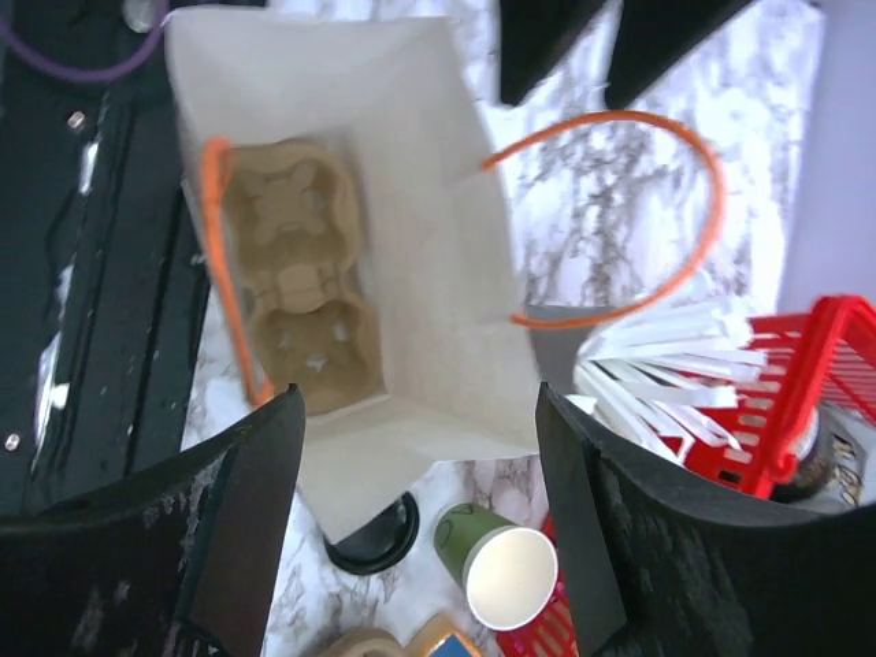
The real-world width of the lidless green cup is close to 82 millimetres.
In camera coordinates, the lidless green cup has a depth of 456 millimetres.
